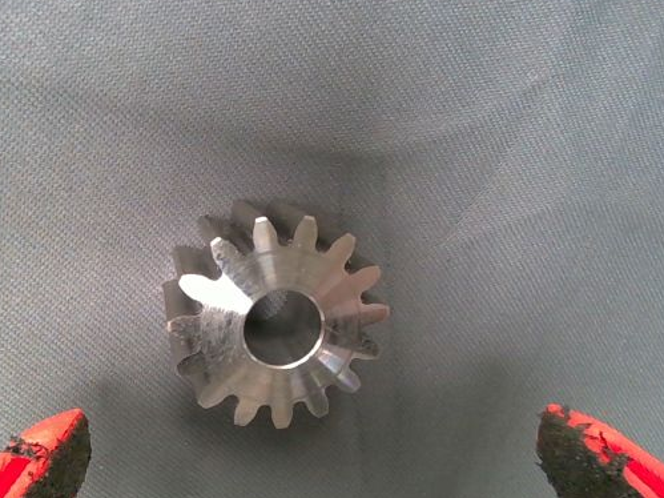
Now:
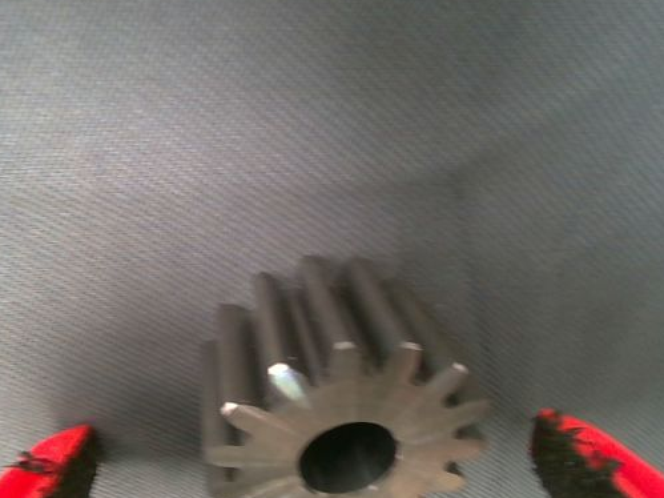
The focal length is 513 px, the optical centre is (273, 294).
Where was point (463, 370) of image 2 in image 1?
[375, 267]
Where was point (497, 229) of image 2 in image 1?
[406, 210]
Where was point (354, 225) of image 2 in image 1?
[307, 181]
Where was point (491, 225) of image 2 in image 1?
[402, 206]
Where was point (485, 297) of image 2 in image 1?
[394, 265]
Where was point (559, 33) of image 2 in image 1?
[453, 83]
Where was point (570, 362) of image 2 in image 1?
[453, 342]
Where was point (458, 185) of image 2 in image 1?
[382, 169]
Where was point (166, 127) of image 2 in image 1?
[191, 74]
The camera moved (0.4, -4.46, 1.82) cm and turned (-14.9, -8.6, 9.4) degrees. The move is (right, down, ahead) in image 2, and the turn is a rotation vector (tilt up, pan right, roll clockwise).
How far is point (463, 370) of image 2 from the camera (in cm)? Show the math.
In image 1: (375, 267)
Lens distortion: small
Corrected for the turn = (375, 267) rotated by (14.9, 8.6, -9.4) degrees = (448, 99)
Shift in y = 99 - 370 = -271 px
Pixels from centre = 99 - 294 = -195 px
Depth = (focal length × move down - pixels from centre × move ahead) / shift = (513 × (-4.46) - (-195) × 1.82) / (-271) = (-2287.98 - (-354.9)) / (-271) = -1933.08 / (-271) = 7.1 cm
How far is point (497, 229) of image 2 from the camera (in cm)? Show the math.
In image 1: (406, 210)
Lens distortion: small
Corrected for the turn = (406, 210) rotated by (14.9, 8.6, -9.4) degrees = (479, 23)
Shift in y = 23 - 229 = -206 px
Pixels from centre = 23 - 294 = -271 px
Depth = (focal length × move down - pixels from centre × move ahead) / shift = (513 × (-4.46) - (-271) × 1.82) / (-206) = (-2287.98 - (-493.22)) / (-206) = -1794.76 / (-206) = 8.7 cm
